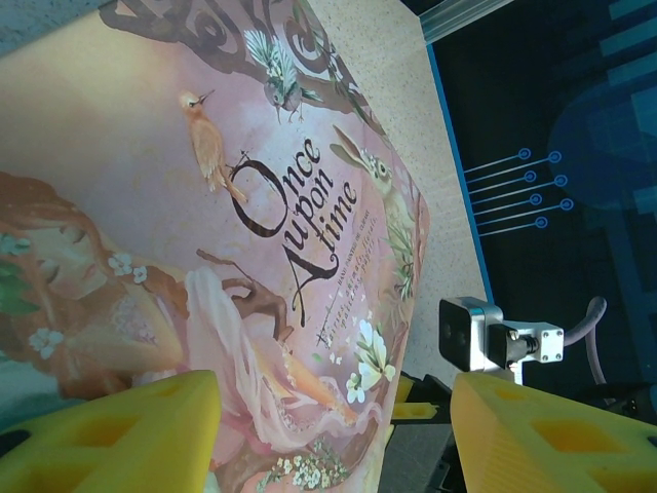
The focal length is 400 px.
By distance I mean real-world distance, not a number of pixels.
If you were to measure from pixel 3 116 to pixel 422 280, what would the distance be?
1.305 ft

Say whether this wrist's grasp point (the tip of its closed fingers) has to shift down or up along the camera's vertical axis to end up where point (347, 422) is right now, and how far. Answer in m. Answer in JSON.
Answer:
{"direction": "down", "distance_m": 0.034}

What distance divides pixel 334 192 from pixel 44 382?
0.412 ft

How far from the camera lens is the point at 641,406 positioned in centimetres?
21.6

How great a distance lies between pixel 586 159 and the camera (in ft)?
1.898

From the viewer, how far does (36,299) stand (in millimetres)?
84

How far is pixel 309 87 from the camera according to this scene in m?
0.179

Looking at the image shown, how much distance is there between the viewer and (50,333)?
8.5 cm

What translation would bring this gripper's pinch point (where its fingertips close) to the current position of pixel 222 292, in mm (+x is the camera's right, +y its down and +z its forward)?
(-34, -20, 29)

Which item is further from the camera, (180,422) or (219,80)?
(219,80)

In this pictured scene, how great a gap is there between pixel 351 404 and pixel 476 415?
88 mm

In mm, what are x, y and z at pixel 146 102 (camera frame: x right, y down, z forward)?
(-52, -41, 113)

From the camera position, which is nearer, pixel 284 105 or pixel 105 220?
pixel 105 220

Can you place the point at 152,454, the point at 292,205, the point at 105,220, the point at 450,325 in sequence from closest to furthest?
the point at 152,454, the point at 105,220, the point at 292,205, the point at 450,325

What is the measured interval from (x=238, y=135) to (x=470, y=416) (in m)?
0.112

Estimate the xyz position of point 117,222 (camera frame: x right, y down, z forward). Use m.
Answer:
(-0.053, -0.006, 0.100)

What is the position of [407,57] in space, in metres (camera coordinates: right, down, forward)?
(0.108, -0.260, 0.547)

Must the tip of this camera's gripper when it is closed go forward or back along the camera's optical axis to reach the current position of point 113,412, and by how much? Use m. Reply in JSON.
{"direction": "back", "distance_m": 0.023}

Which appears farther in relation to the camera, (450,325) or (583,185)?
(583,185)

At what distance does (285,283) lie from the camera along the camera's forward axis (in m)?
0.145

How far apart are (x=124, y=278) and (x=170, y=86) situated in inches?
2.38

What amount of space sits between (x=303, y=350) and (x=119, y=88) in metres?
0.101

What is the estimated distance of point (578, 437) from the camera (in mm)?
68

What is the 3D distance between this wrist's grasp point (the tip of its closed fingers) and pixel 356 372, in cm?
7.6

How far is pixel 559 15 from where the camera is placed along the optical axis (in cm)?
57.9

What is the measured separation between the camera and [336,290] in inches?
6.56

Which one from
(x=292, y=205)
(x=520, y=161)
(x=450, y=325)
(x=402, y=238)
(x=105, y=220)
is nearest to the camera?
(x=105, y=220)
